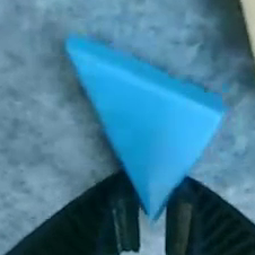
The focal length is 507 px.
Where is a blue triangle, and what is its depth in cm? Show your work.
Location: (146, 116)
Edge pixels: (105, 130), (195, 84)
Span in pixels = √((195 - 105)² + (130 - 84)²) = 101 px
Physical span ≈ 2.0 cm
Depth = focal length · physical span / span in pixels = 507 · 2.0 / 101 = 10.0 cm
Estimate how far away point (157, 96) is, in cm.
9.8
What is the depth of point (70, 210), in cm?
10.5
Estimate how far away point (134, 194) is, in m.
0.111
